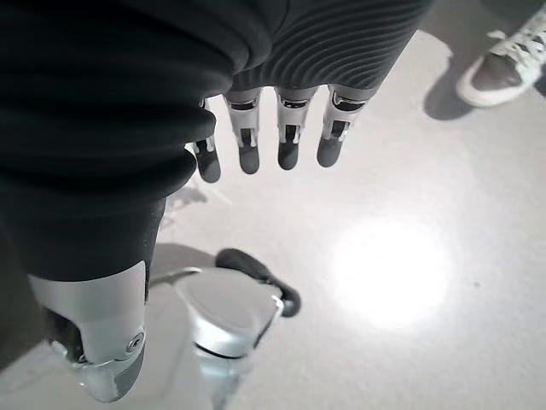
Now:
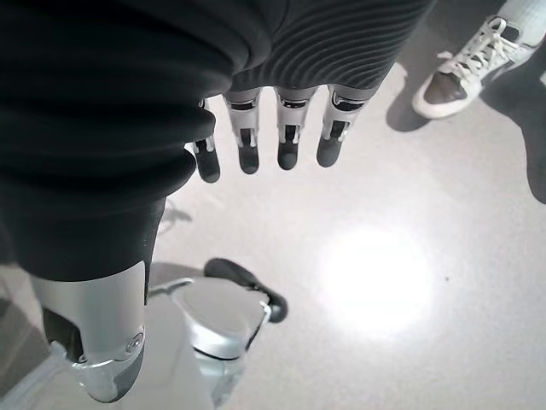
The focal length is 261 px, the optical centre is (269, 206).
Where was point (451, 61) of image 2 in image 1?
[506, 41]
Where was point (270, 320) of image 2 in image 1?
[282, 315]
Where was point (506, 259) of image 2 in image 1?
[544, 268]
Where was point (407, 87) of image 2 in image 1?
[452, 69]
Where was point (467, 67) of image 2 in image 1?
[527, 49]
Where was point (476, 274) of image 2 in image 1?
[509, 283]
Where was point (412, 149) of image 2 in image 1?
[450, 141]
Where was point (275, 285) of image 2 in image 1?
[288, 280]
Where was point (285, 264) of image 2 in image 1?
[300, 258]
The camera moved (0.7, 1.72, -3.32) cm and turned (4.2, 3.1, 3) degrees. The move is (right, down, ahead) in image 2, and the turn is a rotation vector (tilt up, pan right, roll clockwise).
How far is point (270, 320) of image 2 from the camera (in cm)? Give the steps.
Same point in image 1: (282, 315)
Lens distortion: small
With the camera's turn undone = (282, 315) rotated by (-4.2, -3.1, -3) degrees = (274, 337)
Disparity in y = 337 - 320 = 17 px
Pixels from centre = 337 - 206 = 131 px
Depth = (focal length · move down - pixels from centre · move ahead) / disparity = (261 · 1.72 - 131 · (-3.32)) / 17 = (448.92 - (-434.92)) / 17 = 883.84 / 17 = 52.0 cm
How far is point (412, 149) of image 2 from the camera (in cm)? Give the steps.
Same point in image 1: (450, 141)
Lens distortion: small
With the camera's turn undone = (450, 141) rotated by (-4.2, -3.1, -3) degrees = (424, 154)
Disparity in x = 424 - 412 = 12 px
Pixels from centre = 424 - 269 = 155 px
Depth = (focal length · move right - pixels from centre · move ahead) / disparity = (261 · 0.7 - 155 · (-3.32)) / 12 = (182.7 - (-514.6)) / 12 = 697.3 / 12 = 58.1 cm
